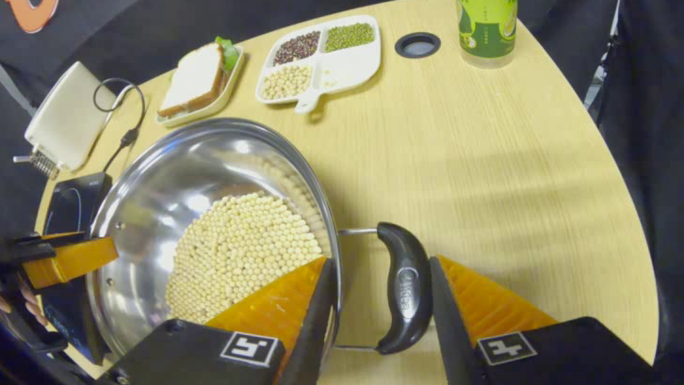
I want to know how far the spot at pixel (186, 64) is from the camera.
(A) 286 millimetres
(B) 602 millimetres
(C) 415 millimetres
C
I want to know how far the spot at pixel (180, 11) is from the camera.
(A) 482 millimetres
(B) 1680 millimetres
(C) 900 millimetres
A
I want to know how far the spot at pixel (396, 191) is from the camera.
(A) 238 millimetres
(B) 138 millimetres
A
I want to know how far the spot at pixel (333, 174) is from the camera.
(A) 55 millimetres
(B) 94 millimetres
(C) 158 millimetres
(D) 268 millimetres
D
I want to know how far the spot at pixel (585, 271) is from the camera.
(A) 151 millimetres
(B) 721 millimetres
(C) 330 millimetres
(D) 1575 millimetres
A
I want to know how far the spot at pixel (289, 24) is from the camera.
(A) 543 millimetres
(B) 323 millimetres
A
